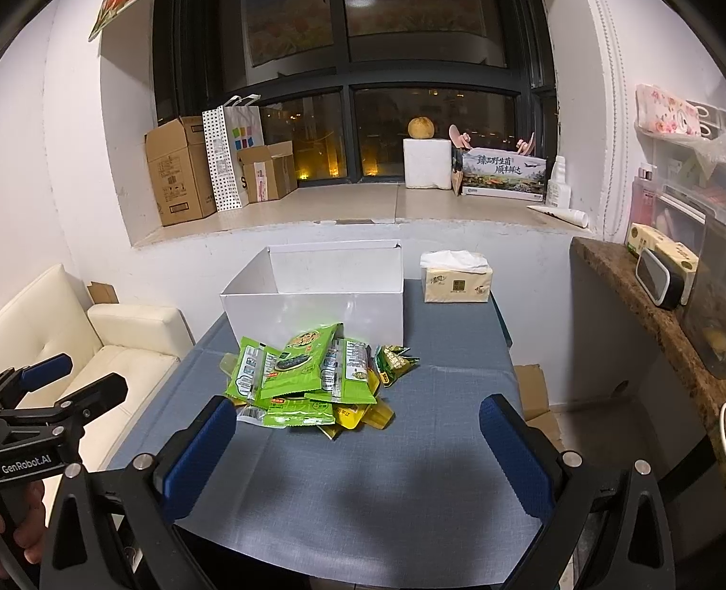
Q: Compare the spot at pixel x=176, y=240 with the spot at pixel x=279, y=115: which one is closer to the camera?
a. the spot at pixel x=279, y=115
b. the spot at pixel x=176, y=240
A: b
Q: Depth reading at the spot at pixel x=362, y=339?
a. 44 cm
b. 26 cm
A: a
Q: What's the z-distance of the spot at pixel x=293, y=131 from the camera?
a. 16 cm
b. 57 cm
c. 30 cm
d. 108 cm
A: d
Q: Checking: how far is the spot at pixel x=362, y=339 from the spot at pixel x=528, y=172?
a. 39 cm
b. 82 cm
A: b
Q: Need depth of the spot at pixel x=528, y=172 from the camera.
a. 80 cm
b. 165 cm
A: a
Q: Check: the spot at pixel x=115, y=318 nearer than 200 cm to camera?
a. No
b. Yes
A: b
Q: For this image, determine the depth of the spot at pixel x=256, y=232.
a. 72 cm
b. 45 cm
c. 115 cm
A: a
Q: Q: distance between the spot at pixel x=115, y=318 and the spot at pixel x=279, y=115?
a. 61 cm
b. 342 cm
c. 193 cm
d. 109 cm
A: d
